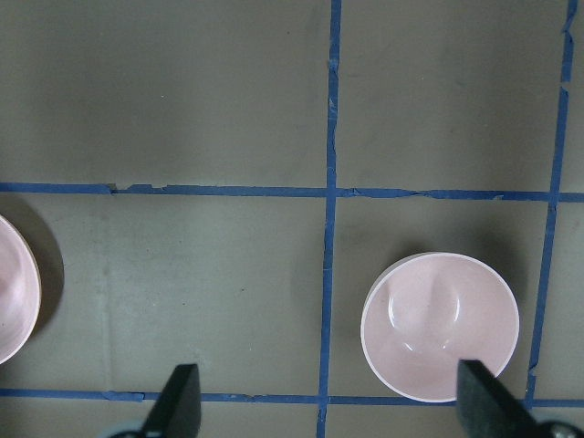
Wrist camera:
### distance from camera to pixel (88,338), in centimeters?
47.3 cm

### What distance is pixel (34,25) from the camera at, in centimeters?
42.2 cm

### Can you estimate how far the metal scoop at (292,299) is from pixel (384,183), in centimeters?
not in this picture

